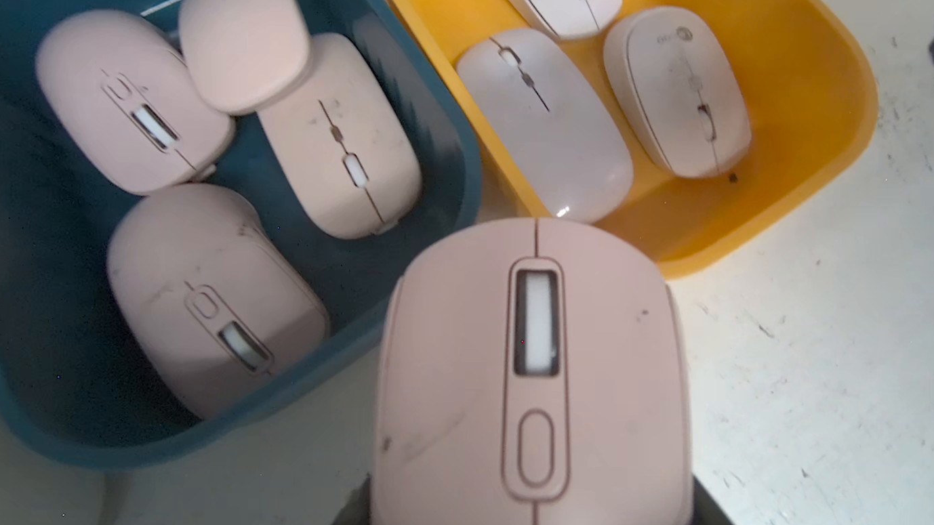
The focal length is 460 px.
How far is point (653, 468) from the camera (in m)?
0.075
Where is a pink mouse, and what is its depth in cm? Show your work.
Location: (532, 479)
Edge pixels: (376, 434), (688, 434)
Span in the image = 688 - 376 = 312 px
Real span ≈ 5.3 cm
Depth = focal length * real span / span in the image = 460 * 5.3 / 312 = 7.8 cm
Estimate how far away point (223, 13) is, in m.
0.212
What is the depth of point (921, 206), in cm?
24.9
